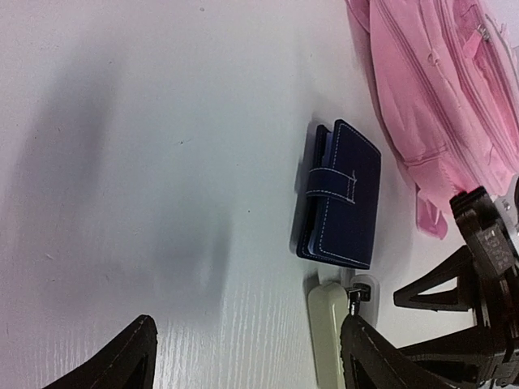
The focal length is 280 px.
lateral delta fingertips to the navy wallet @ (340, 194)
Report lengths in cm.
Right: 6.2 cm.

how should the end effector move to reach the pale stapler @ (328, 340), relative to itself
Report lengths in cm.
Right: 5.5 cm, down: 8.7 cm and forward: 4.8 cm.

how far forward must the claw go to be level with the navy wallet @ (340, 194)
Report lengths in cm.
10.7 cm.

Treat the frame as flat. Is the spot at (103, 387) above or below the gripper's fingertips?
Below.

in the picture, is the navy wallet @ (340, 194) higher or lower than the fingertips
Higher.

